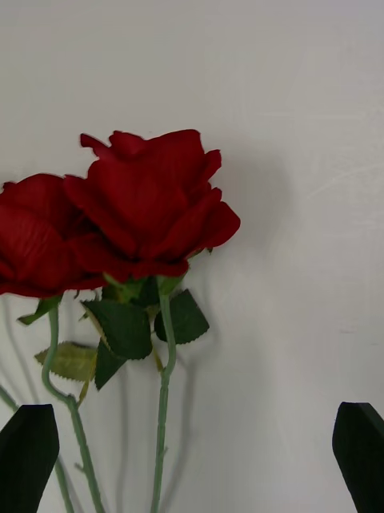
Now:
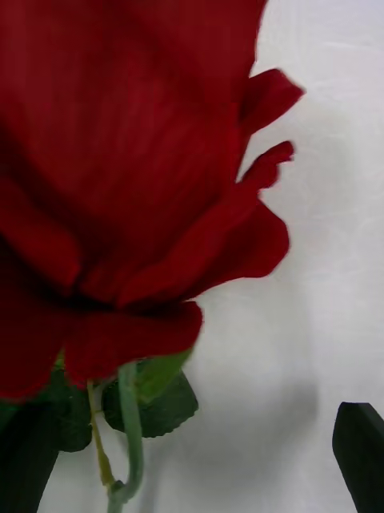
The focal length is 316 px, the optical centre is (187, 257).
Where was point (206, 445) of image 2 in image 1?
[216, 346]
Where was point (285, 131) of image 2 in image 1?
[245, 165]
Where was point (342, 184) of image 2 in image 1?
[280, 192]
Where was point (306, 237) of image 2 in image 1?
[263, 223]
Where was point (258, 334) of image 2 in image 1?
[240, 280]
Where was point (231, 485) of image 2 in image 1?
[232, 371]
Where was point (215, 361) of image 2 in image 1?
[217, 296]
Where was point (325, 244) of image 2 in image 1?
[274, 227]
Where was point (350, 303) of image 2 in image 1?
[293, 260]
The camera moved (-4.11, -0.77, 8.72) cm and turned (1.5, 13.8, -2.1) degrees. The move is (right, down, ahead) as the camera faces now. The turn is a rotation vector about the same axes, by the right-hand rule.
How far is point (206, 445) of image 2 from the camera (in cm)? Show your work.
In image 1: (216, 346)
Lens distortion: small
Corrected for the turn = (216, 346) rotated by (-1.5, -13.8, 2.1) degrees = (136, 355)
Shift in y = 355 − 445 = -90 px
Pixels from centre = 355 − 257 = 98 px
Depth = (focal length × move down − pixels from centre × move ahead) ÷ shift = (316 × (-0.77) − 98 × 8.72) ÷ (-90) = (-243.32 − 854.56) ÷ (-90) = -1097.88 ÷ (-90) = 12.2 cm
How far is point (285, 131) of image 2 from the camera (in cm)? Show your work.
In image 1: (245, 165)
Lens distortion: small
Corrected for the turn = (245, 165) rotated by (-1.5, -13.8, 2.1) degrees = (171, 176)
Shift in x = 171 − 285 = -114 px
Pixels from centre = 171 − 187 = -16 px
Depth = (focal length × move right − pixels from centre × move ahead) ÷ shift = (316 × (-4.11) − (-16) × 8.72) ÷ (-114) = (-1298.76 − (-139.52)) ÷ (-114) = -1159.24 ÷ (-114) = 10.2 cm
